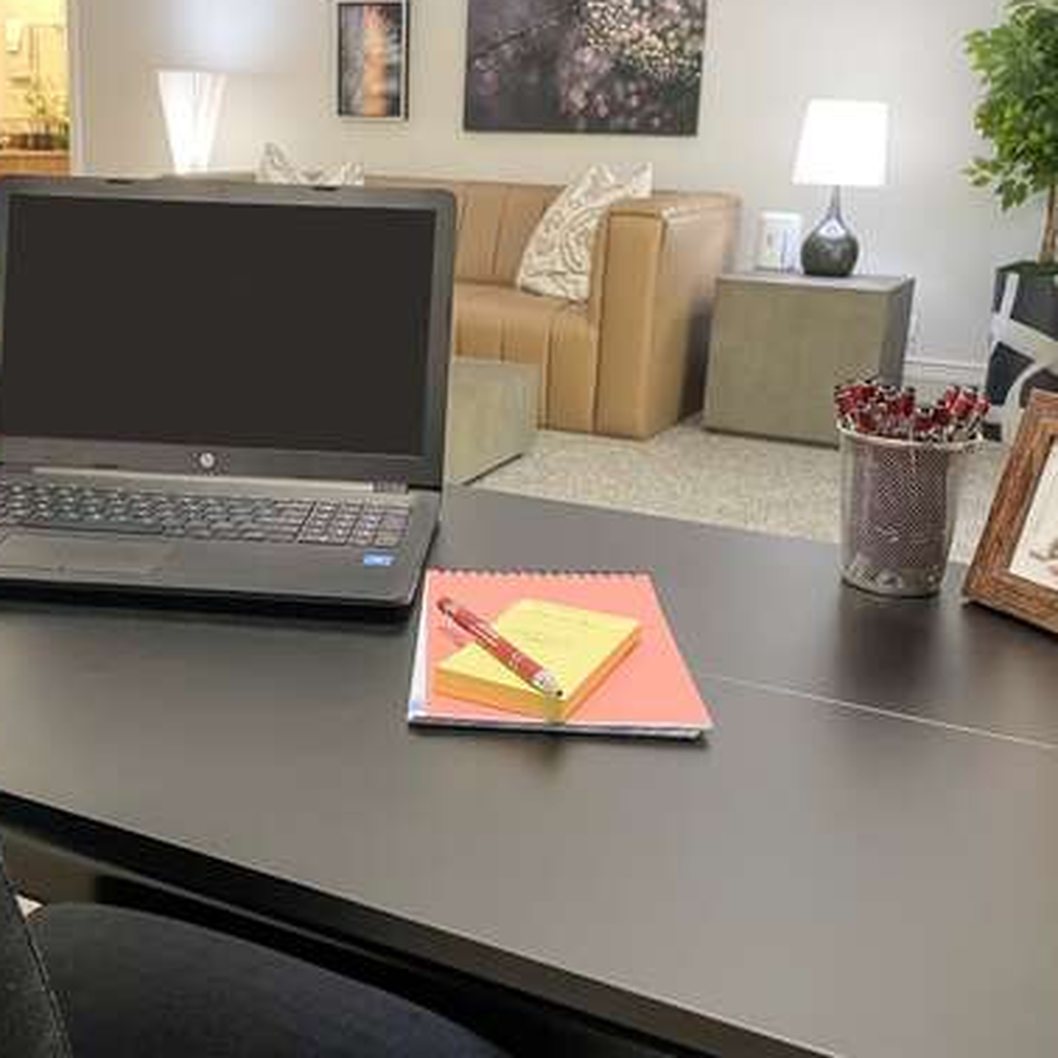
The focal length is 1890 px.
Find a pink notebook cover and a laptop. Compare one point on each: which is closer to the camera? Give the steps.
Pink notebook cover: at (611, 703), depth ≈ 107.3 cm
Laptop: at (200, 396), depth ≈ 140.6 cm
Comparison: 107.3 < 140.6
Closer: pink notebook cover
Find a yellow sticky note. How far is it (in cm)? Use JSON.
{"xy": [552, 650], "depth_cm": 111.1}
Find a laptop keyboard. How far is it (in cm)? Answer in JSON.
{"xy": [166, 516], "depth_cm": 132.2}
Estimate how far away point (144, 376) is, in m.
1.413
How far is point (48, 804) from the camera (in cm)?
97.6
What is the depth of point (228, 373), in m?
1.404
